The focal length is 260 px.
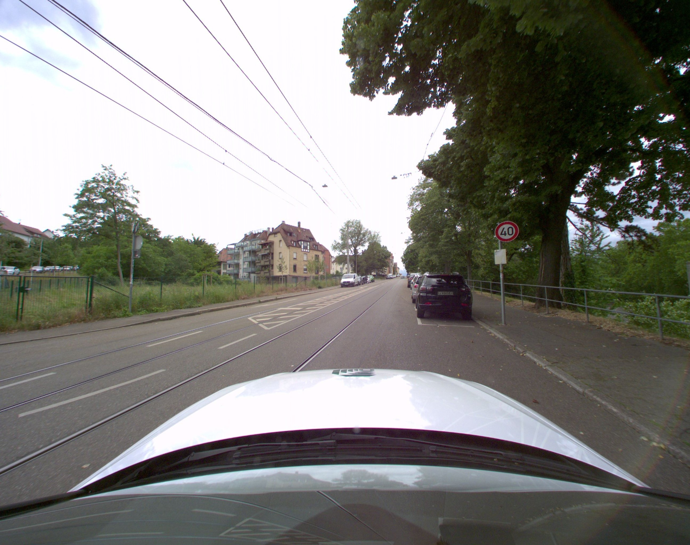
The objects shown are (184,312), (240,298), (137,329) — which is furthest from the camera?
(240,298)

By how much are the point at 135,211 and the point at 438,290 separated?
1665 inches

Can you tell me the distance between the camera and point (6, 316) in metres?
7.62

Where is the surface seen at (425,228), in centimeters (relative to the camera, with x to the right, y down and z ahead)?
(747, -417, 2556)

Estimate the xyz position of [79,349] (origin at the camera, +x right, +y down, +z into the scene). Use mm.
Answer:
(-6081, 1733, 5798)

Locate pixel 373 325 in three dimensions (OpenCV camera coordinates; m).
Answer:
(0.71, 1.60, 7.67)

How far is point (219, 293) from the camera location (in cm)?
1555

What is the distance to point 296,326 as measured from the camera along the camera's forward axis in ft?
25.5

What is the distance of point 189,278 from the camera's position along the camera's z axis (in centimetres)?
5015

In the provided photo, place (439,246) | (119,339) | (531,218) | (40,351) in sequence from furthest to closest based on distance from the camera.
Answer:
(439,246)
(531,218)
(119,339)
(40,351)

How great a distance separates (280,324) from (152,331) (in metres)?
3.68

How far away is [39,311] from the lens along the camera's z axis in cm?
962

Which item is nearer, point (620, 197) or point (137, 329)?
point (137, 329)

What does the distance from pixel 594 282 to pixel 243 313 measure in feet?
107

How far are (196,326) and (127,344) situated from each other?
6.89ft

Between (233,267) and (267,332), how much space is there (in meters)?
76.1

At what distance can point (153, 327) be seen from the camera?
8.40 m

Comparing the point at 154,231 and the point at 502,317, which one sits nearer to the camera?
the point at 502,317

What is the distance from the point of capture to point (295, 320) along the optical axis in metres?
8.89

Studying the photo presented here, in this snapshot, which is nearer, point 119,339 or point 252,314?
point 119,339

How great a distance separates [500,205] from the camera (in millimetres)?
10346

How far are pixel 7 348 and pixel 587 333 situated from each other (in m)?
13.5

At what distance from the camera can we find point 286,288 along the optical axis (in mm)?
24041
